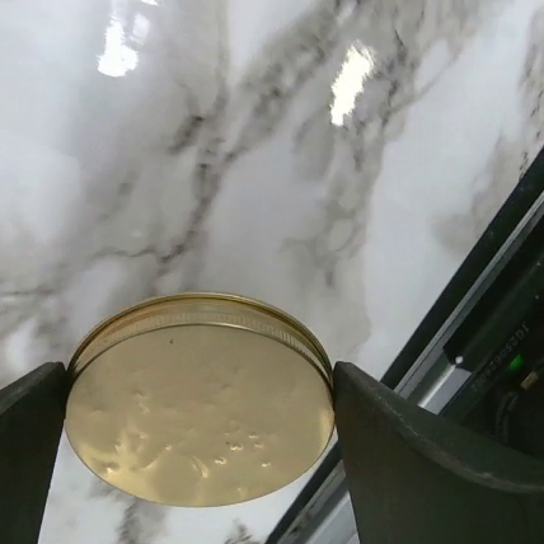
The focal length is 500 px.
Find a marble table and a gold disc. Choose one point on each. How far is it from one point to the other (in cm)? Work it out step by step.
Marble table: at (5, 192), depth: about 15.7 cm
Gold disc: at (196, 431), depth: about 14.6 cm
Gap in the image plane: about 9.5 cm
Depth gap = 15.7 - 14.6 = 1.1 cm
Distance = sqrt(gap in the image plane^2 + depth gap^2) = sqrt(9.5^2 + 1.1^2) = 9.6 cm
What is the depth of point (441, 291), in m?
0.175
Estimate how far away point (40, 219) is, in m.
0.162
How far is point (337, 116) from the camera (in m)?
0.144
